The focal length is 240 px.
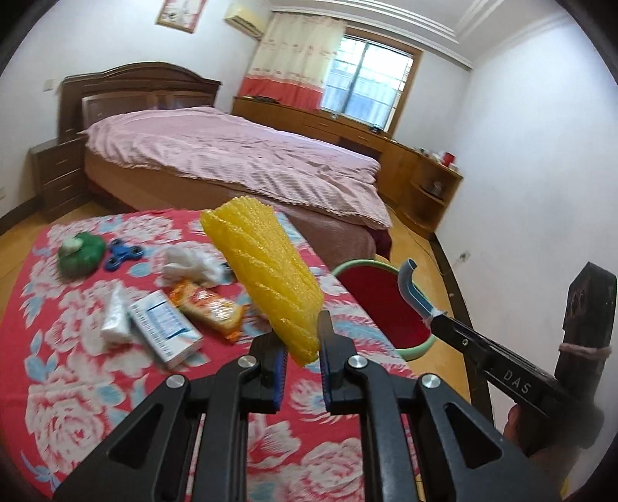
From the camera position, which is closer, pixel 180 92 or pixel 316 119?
pixel 180 92

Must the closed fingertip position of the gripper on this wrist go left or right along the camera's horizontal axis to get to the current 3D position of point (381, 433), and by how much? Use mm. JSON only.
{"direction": "right", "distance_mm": 19}

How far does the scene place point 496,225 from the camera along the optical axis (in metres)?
1.222

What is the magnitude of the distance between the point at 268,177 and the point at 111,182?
1.003 metres

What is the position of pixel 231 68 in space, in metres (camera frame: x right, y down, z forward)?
(-1.020, -2.564, 2.387)

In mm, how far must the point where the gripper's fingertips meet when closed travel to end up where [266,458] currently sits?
153

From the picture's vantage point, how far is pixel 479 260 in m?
1.323

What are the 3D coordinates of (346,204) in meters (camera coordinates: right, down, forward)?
(0.147, -0.189, 0.848)

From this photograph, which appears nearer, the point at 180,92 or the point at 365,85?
the point at 180,92

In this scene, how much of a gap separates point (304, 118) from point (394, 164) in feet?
4.399

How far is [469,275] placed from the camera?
1395 mm

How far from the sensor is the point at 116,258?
0.889 ft

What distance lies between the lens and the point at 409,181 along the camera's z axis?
2569mm

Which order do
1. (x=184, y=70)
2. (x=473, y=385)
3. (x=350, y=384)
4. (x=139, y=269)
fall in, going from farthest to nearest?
(x=184, y=70) → (x=473, y=385) → (x=139, y=269) → (x=350, y=384)

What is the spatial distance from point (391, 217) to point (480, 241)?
1239 millimetres

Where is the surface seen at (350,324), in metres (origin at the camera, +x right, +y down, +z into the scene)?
(0.063, 0.097, 0.324)

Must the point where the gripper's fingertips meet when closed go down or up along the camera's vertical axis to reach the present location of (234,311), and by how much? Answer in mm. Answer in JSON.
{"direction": "down", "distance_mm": 29}

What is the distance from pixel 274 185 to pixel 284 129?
251.4 cm

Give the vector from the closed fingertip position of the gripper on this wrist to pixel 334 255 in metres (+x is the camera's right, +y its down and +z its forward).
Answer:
(0.104, -0.034, 0.741)

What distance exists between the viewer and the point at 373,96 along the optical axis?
2881 millimetres

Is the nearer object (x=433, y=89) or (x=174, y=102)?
(x=174, y=102)

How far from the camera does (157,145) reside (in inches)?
37.91

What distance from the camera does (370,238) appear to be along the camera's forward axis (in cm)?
87.3

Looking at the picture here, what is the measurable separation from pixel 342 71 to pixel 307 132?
49.02 inches

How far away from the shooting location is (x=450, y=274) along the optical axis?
1648mm

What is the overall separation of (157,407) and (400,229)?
2.539 m

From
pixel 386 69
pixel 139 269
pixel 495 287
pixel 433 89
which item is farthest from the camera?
pixel 386 69
